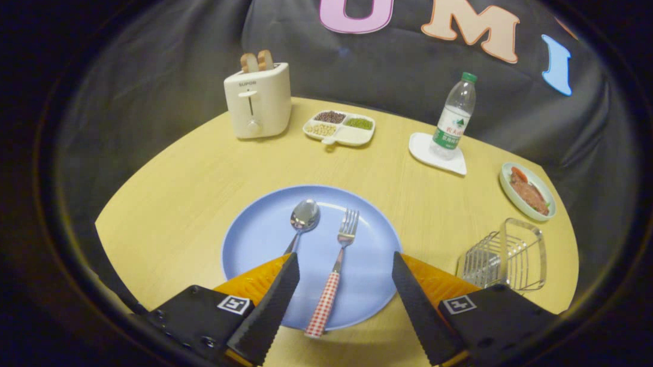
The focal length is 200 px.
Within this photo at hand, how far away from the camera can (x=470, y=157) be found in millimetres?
408

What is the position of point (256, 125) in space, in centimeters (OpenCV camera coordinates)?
(-15.6, -14.3, 39.6)

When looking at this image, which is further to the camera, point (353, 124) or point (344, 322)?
point (353, 124)

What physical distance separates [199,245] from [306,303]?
18.1 cm

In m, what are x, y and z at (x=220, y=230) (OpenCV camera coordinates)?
(-0.162, 0.080, 0.257)

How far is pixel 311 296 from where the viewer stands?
188mm

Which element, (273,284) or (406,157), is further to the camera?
(406,157)

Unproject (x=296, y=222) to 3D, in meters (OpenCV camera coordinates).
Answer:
(-0.041, 0.060, 0.257)

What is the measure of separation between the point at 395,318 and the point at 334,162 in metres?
0.317

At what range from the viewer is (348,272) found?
8.28 inches

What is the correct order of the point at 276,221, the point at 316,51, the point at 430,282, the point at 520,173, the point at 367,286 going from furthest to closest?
the point at 316,51, the point at 520,173, the point at 276,221, the point at 367,286, the point at 430,282

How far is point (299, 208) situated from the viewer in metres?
0.271

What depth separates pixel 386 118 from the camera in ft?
1.792

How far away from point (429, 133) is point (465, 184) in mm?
233

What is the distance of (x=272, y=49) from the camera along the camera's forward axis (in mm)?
587

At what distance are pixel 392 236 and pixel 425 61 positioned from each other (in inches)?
24.11

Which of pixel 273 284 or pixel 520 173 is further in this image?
pixel 520 173

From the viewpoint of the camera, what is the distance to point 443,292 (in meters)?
0.075

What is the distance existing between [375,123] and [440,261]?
17.33 inches

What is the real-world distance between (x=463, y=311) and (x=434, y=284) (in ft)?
0.127

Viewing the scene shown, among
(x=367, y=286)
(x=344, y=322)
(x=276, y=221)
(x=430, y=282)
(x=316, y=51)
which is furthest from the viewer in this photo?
(x=316, y=51)

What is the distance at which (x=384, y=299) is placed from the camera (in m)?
0.165

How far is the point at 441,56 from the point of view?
1.341 feet
